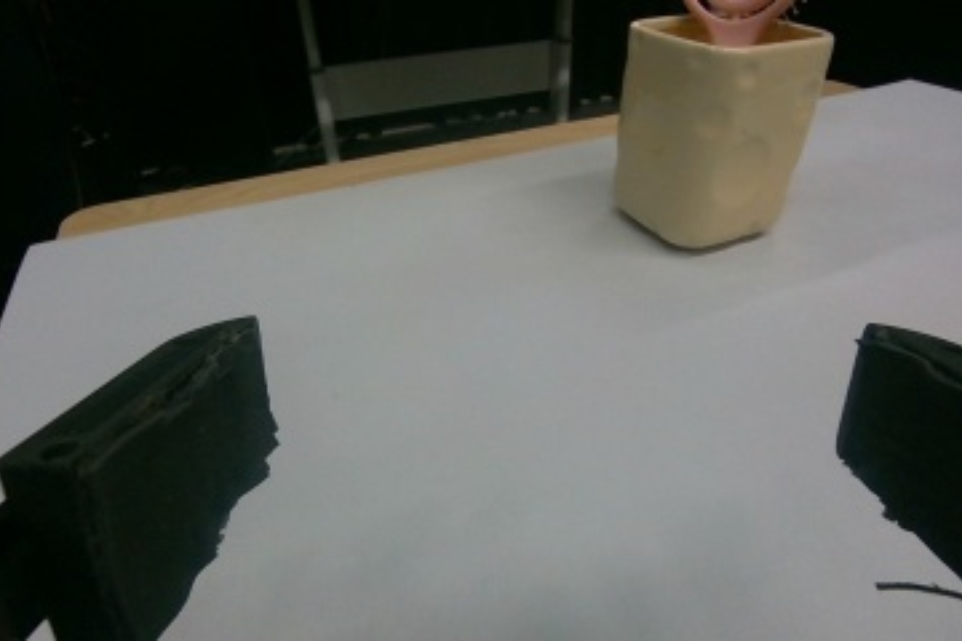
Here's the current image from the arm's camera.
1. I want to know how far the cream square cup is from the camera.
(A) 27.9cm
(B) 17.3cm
(A) 27.9cm
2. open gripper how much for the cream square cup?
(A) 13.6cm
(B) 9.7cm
(B) 9.7cm
